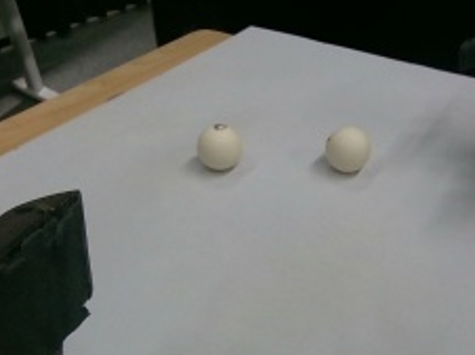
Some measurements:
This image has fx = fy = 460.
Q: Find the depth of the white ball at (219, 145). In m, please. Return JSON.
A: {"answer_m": 0.394}
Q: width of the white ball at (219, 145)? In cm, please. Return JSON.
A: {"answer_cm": 3.8}
